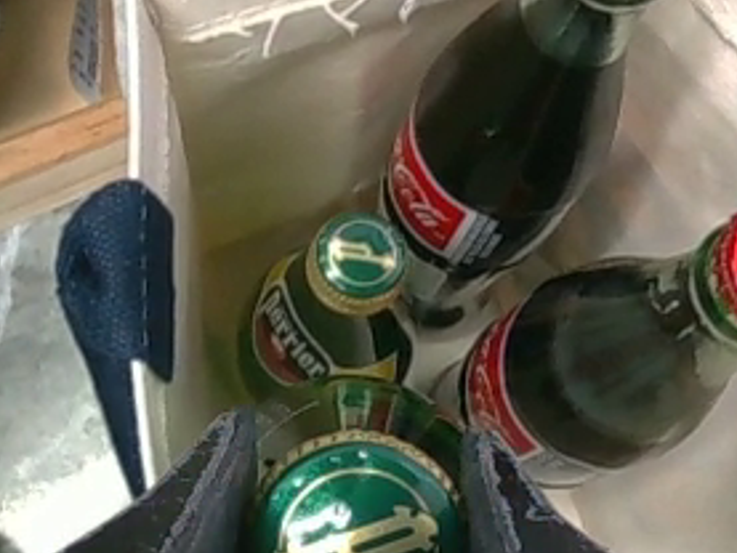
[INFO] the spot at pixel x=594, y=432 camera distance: 27.5 cm
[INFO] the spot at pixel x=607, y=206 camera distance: 37.6 cm
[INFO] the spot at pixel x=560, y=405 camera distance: 27.9 cm
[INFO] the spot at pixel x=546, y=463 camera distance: 30.8 cm
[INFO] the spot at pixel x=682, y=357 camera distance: 24.5 cm
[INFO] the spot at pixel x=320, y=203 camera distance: 42.3 cm
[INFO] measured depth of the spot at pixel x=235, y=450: 13.0 cm
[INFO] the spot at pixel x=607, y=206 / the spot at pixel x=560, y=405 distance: 11.9 cm
